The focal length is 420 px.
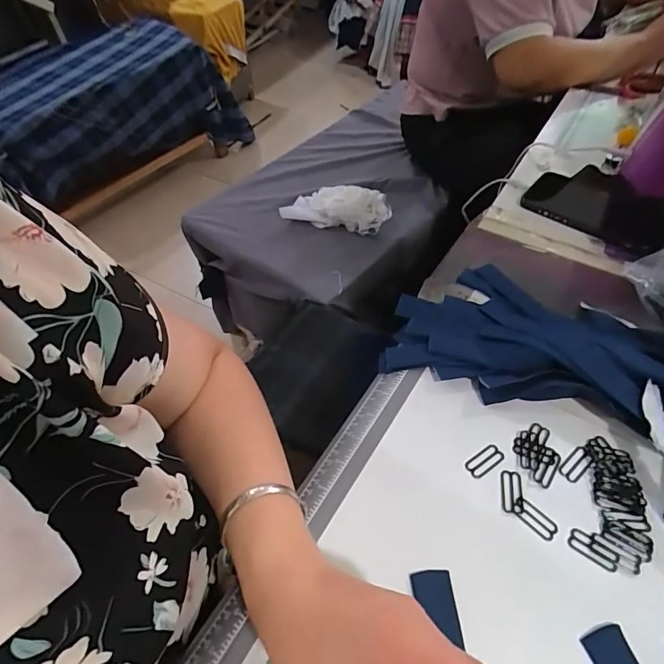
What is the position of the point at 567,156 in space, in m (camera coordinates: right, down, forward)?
(0.340, -0.254, 0.603)

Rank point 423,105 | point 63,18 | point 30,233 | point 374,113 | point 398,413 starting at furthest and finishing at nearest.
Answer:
point 63,18
point 374,113
point 423,105
point 398,413
point 30,233

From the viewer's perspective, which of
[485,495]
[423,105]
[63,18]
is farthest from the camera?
[63,18]

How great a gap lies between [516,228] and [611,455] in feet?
0.98

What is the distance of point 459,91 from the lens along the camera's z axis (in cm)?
96.7

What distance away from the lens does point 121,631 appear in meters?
0.22

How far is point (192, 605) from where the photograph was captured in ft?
1.10

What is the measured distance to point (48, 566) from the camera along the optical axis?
0.19 metres

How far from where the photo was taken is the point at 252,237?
0.98m

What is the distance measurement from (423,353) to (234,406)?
0.18 m

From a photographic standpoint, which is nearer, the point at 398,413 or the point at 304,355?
the point at 398,413

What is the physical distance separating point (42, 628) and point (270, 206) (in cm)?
91.7

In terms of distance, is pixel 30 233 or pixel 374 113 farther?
pixel 374 113

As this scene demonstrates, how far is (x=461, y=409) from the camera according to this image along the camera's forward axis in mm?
371

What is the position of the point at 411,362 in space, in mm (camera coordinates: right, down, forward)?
(76, 29, 399)

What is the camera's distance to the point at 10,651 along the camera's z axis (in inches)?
7.09

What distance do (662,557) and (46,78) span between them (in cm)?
186.4

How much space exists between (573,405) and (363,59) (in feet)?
8.61

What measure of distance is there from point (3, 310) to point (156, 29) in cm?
174.7

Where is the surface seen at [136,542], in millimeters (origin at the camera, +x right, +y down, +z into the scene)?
(-108, 116, 230)

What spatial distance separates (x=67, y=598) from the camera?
195 mm

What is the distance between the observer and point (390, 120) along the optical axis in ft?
4.00
